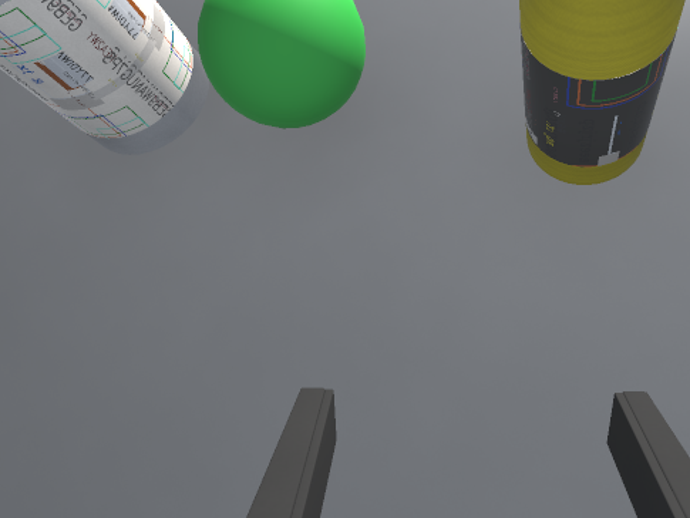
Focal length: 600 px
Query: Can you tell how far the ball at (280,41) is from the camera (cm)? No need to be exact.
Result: about 22 centimeters
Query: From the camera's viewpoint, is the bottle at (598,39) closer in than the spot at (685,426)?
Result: yes
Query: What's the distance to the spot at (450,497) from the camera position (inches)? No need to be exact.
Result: about 8 inches
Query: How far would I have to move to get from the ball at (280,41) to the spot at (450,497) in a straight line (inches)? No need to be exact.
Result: about 7 inches
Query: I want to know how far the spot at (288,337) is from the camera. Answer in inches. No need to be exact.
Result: about 10 inches
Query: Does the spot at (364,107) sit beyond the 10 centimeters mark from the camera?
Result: yes
